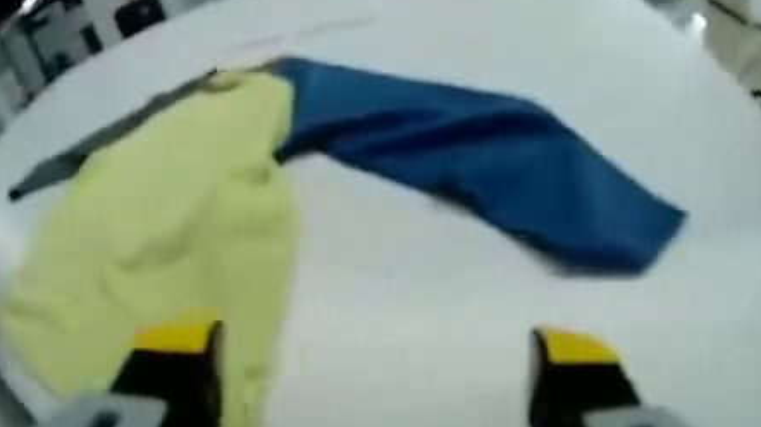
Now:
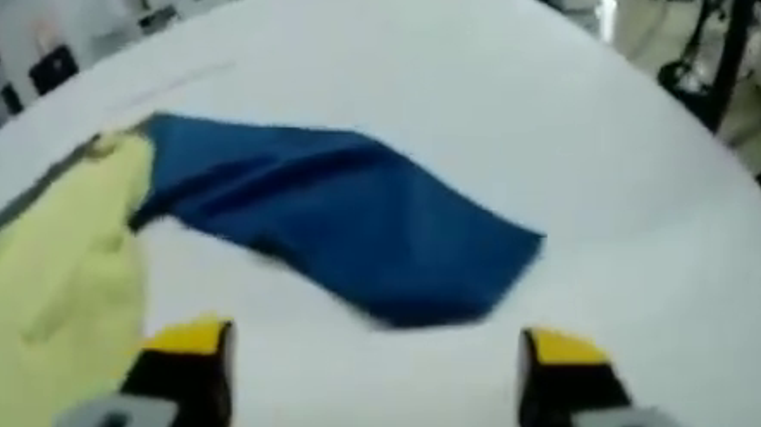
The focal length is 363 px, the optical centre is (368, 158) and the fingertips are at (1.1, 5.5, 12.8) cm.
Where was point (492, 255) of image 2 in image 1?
[643, 223]
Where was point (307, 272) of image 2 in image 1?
[489, 220]
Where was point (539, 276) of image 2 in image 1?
[680, 249]
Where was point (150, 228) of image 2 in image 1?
[298, 164]
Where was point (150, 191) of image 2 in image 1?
[293, 129]
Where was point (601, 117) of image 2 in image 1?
[719, 123]
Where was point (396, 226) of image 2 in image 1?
[567, 186]
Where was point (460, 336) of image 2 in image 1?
[622, 290]
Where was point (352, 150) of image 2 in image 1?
[519, 113]
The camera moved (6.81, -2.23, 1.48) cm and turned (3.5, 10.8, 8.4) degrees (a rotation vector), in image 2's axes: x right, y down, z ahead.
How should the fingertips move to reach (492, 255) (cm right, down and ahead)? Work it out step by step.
Same point in image 1: (643, 223)
Lens distortion: too large to triangulate
Estimated depth ≈ 17.1 cm
Right of the camera ≈ 6.3 cm
Down from the camera ≈ 4.9 cm
From the fingertips = (right, down, depth) − fingertips = (6.3, 4.9, 17.1) − (1.1, 5.5, 12.8) = (5.2, -0.6, 4.3) cm
Between the fingers? no
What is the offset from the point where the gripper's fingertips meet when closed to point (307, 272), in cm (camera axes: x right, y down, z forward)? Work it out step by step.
Same point in image 1: (489, 220)
Lens distortion: small
With the camera's turn undone = (489, 220) rotated by (-3.5, -10.8, -8.4) degrees = (427, 227)
Disparity in x = 427 − 307 = 120 px
Pixels from centre = 427 − 368 = 59 px
Depth = (focal length × move right − pixels from centre × move ahead) ÷ disparity = (363 × 6.81 − 59 × 1.48) ÷ 120 = (2472.03 − 87.32) ÷ 120 = 2384.71 ÷ 120 = 19.9 cm
Right of the camera ≈ -3.5 cm
Down from the camera ≈ 6.6 cm
From the fingertips = (right, down, depth) − fingertips = (-3.5, 6.6, 19.9) − (1.1, 5.5, 12.8) = (-4.6, 1.1, 7.1) cm
Between the fingers? no
